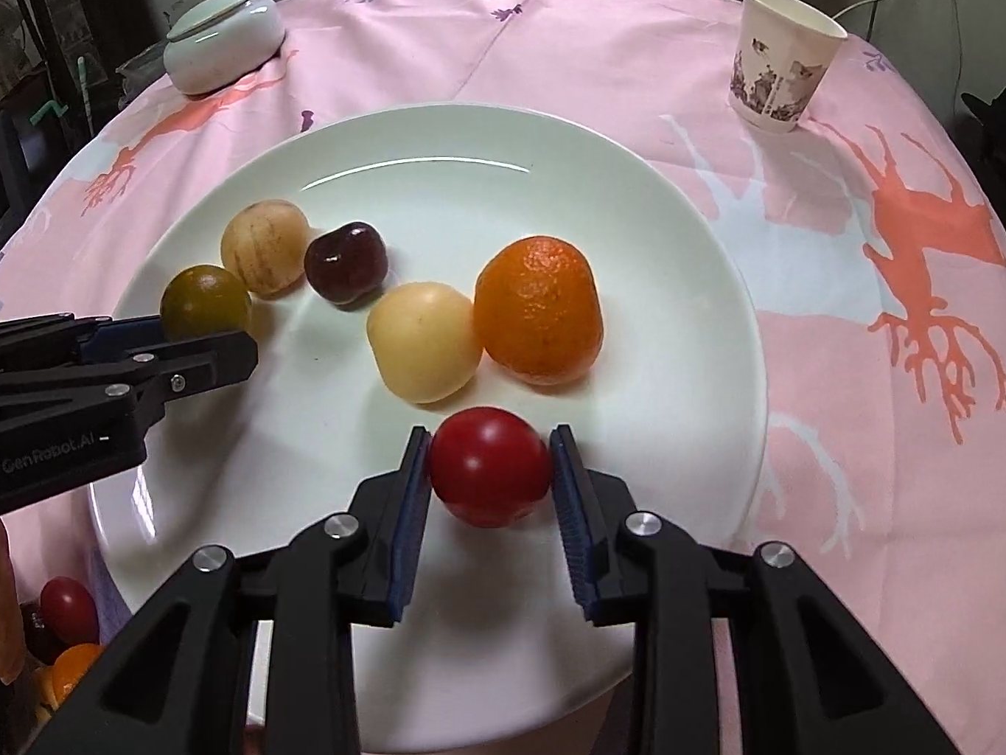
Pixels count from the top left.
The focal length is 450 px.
If I put my fingers on the left side of the paper cup, from the camera's view, are they between the paper cup and the dark purple round fruit @ 346,265? Yes
If the small red tomato @ 489,461 is to end up where the paper cup is now, must it go right or left in the camera view? Right
If a ripple spread out evenly in all directions from the camera, which object would it pass second, the dark purple round fruit @ 346,265 or the small red tomato @ 489,461? The dark purple round fruit
